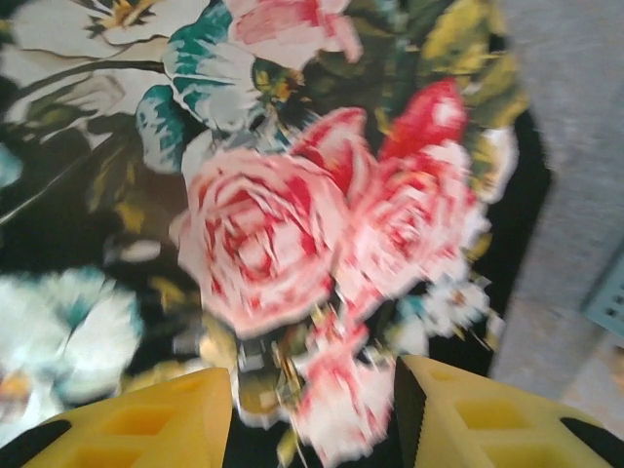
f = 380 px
Give me the depth of pixel (x=530, y=417). Answer: 6.3 cm
How far is pixel (x=415, y=440) from where the picture was taken? Answer: 7.7 cm
What's the distance from my viewpoint to pixel (x=543, y=227)? Answer: 29.0 cm
I'd like the distance from the camera to pixel (x=470, y=395). Answer: 7.1 cm
From the camera's point of view, is pixel (x=588, y=50) or pixel (x=603, y=370) farther away? Answer: pixel (x=603, y=370)
Say whether pixel (x=112, y=315) is located less than 5 cm from the camera that shot this. Answer yes or no. Answer: no
How far are pixel (x=588, y=50) and pixel (x=543, y=227) from each other? Answer: 12.3 cm
